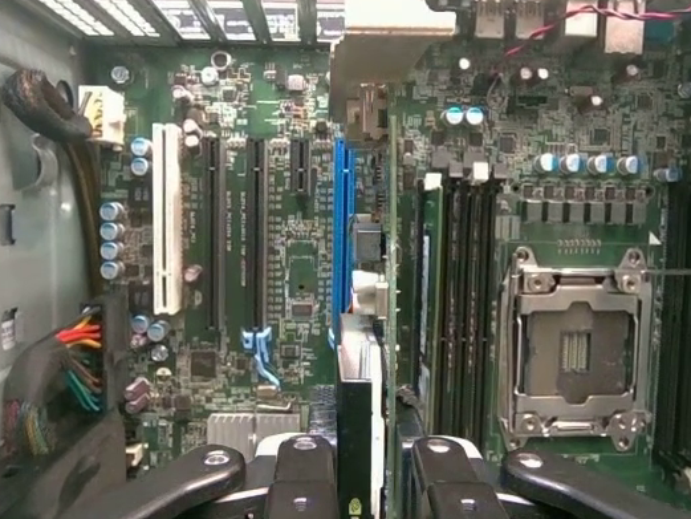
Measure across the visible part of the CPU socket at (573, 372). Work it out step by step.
Actual span ≈ 8.4 cm
Edges: (572, 436), (576, 269)
Apparent span = √((576 − 572)² + (436 − 269)²) = 167 px
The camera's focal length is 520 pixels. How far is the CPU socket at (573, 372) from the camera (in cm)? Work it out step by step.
Depth = focal length × actual span / apparent span = 520 × 8.4 / 167 = 26.2 cm
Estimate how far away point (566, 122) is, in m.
0.25
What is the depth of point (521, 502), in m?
0.09
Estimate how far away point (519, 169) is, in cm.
25.1
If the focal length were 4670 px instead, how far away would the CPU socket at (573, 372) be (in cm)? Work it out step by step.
Depth = focal length × actual span / apparent span = 4670 × 8.4 / 167 = 234.9 cm
